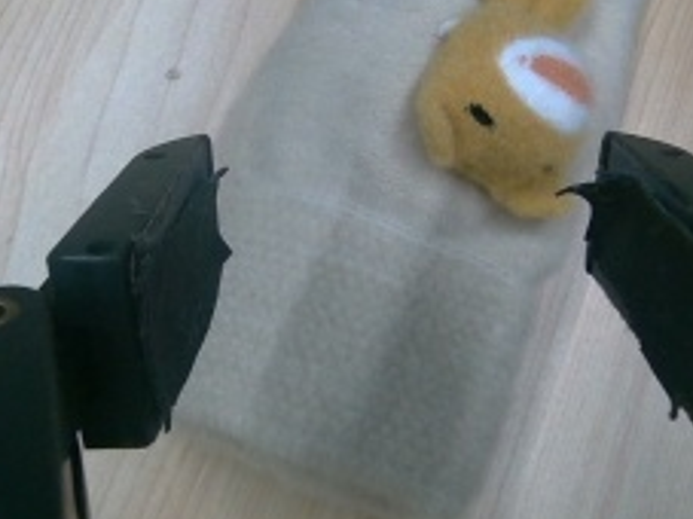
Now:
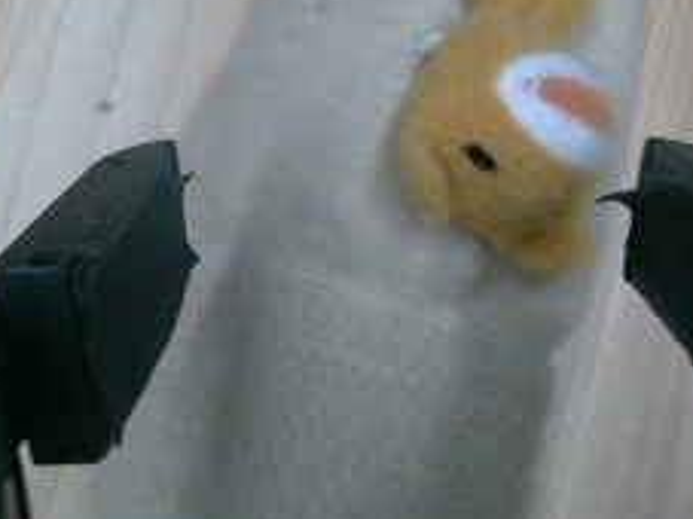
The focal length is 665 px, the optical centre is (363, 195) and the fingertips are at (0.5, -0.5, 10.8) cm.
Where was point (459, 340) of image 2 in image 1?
[457, 265]
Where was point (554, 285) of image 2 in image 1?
[540, 230]
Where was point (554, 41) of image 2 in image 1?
[549, 30]
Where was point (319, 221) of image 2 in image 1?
[349, 162]
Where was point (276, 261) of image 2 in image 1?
[312, 193]
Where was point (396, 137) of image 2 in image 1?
[415, 99]
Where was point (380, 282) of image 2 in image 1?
[394, 213]
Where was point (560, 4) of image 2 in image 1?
[559, 4]
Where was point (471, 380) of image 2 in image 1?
[464, 298]
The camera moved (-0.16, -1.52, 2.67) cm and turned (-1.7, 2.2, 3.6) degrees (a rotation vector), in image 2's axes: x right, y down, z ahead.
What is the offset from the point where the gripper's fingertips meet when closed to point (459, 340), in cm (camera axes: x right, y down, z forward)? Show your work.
Match in image 1: (457, 265)
Lens distortion: small
With the camera's turn undone = (457, 265) rotated by (1.7, -2.2, -3.6) degrees = (434, 240)
Shift in y = 240 - 340 = -100 px
Pixels from centre = 240 - 195 = 45 px
Depth = (focal length * move down - pixels from centre * move ahead) / shift = (665 * (-1.52) - 45 * 2.67) / (-100) = (-1010.8 - 120.15) / (-100) = -1130.95 / (-100) = 11.3 cm
Right of the camera = (x - centre x) * depth / focal length = (459 - 363) * 11.3 / 665 = 1.6 cm
Down from the camera = (y - centre y) * depth / focal length = (340 - 195) * 11.3 / 665 = 2.5 cm
From the fingertips = (right, down, depth) - fingertips = (1.6, 2.5, 11.3) - (0.5, -0.5, 10.8) = (1.1, 3.0, 0.5) cm
Between the fingers? no
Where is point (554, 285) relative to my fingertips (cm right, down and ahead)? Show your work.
Match in image 1: (540, 230)
Lens distortion: small
With the camera's turn undone = (540, 230) rotated by (1.7, -2.2, -3.6) degrees = (514, 200)
Shift in y = 200 - 285 = -85 px
Pixels from centre = 200 - 195 = 5 px
Depth = (focal length * move down - pixels from centre * move ahead) / shift = (665 * (-1.52) - 5 * 2.67) / (-85) = (-1010.8 - 13.35) / (-85) = -1024.15 / (-85) = 12.0 cm
Right of the camera = (x - centre x) * depth / focal length = (554 - 363) * 12.0 / 665 = 3.4 cm
Down from the camera = (y - centre y) * depth / focal length = (285 - 195) * 12.0 / 665 = 1.6 cm
From the fingertips = (right, down, depth) - fingertips = (3.4, 1.6, 12.0) - (0.5, -0.5, 10.8) = (2.9, 2.1, 1.2) cm
Between the fingers? no
